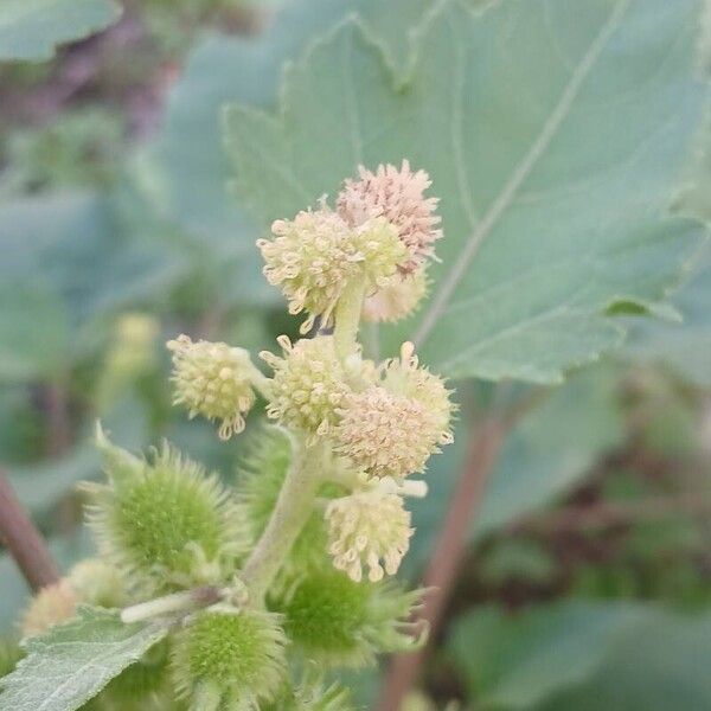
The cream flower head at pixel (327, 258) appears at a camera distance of 5 in.
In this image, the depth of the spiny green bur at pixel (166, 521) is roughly 5 in.
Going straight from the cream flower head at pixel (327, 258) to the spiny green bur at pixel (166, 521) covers 1 in.
